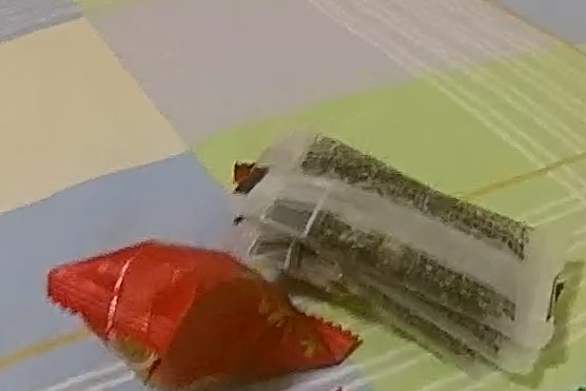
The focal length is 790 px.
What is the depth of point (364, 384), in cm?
19.8
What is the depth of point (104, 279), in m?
0.170
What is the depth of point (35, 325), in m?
0.214
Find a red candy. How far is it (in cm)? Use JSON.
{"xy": [188, 315], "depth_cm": 16.5}
